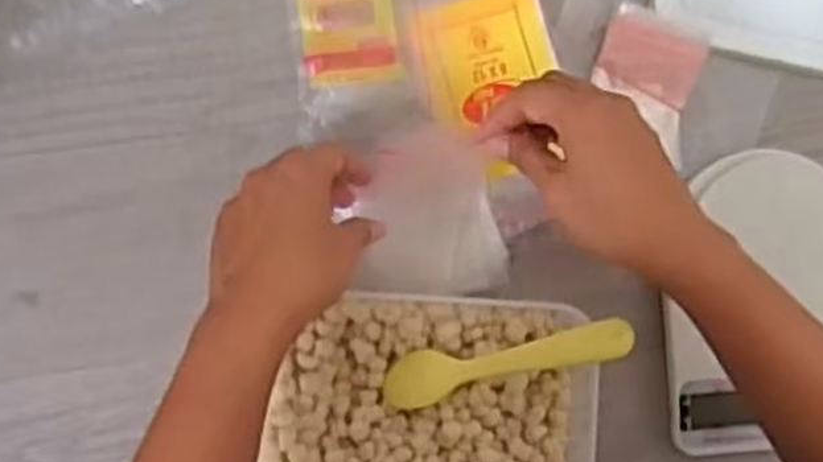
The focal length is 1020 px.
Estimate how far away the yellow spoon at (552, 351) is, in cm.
56.8
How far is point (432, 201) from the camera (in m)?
0.593
